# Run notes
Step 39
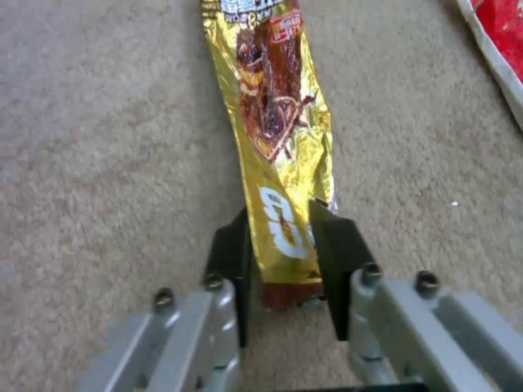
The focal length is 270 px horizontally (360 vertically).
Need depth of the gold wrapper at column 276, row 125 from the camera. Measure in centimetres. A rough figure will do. 16
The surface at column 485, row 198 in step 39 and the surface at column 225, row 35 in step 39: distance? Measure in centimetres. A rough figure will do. 19
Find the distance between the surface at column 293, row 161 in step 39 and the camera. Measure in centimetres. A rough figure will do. 15
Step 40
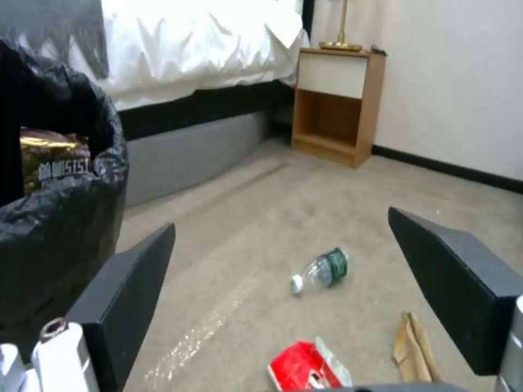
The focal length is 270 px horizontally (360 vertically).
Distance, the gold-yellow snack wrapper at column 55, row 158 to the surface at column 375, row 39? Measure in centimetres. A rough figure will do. 164
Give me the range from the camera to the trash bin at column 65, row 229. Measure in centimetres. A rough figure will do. 27
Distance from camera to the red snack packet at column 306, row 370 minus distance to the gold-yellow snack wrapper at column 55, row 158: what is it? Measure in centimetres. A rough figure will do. 11
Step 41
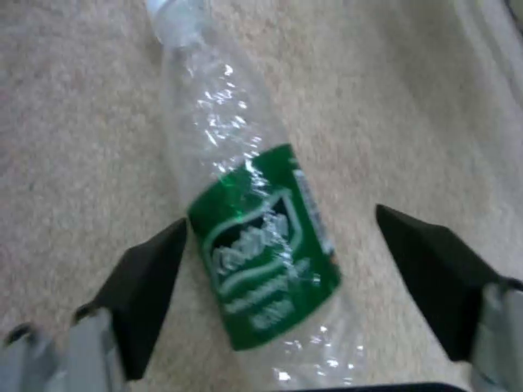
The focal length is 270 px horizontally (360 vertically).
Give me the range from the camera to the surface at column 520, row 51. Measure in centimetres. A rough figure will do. 48
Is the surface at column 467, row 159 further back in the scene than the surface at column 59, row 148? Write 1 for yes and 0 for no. 1
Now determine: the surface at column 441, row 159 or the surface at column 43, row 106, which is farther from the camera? surface at column 441, row 159
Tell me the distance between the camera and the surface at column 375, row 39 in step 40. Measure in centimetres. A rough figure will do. 153
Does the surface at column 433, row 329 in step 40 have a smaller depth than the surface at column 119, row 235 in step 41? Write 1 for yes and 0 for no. 0
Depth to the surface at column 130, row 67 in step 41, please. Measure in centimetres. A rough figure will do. 15
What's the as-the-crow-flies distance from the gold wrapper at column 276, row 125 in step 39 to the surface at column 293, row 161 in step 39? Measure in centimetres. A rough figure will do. 2
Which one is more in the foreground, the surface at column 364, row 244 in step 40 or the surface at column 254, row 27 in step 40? surface at column 364, row 244 in step 40
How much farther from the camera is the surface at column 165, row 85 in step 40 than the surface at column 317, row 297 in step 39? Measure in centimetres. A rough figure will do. 74
